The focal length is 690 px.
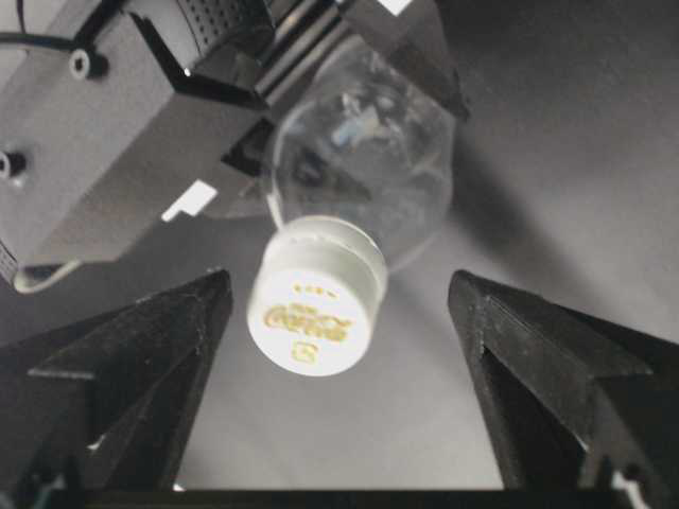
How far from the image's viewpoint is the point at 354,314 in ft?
0.53

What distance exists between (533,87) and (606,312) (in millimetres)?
132

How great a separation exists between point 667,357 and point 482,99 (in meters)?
0.25

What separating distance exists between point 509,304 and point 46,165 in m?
0.10

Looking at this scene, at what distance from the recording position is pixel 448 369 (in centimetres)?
40.8

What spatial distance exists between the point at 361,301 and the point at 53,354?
0.261 feet

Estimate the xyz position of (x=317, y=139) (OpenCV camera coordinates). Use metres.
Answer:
(-0.005, -0.040, 0.218)

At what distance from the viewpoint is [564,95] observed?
32.2cm

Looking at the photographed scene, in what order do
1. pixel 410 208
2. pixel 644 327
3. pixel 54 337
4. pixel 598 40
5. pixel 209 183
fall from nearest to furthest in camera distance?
pixel 54 337 < pixel 410 208 < pixel 209 183 < pixel 598 40 < pixel 644 327

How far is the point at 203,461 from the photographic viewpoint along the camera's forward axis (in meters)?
0.48

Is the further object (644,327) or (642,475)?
(644,327)

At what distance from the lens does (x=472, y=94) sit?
329 mm

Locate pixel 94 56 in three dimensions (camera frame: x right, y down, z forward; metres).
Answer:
(-0.049, -0.042, 0.141)

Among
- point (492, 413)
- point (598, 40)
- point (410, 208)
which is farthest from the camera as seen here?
point (598, 40)

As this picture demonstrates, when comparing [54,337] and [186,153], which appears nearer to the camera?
[54,337]

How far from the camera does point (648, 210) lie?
1.125 ft

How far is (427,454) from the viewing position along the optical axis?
44.4 cm

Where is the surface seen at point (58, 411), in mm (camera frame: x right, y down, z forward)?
(-34, 18, 85)

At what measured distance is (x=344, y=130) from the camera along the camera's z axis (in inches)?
8.60

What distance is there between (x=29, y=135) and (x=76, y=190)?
17 millimetres

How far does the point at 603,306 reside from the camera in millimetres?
372

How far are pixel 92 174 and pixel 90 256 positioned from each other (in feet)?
0.10

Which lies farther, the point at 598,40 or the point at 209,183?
the point at 598,40
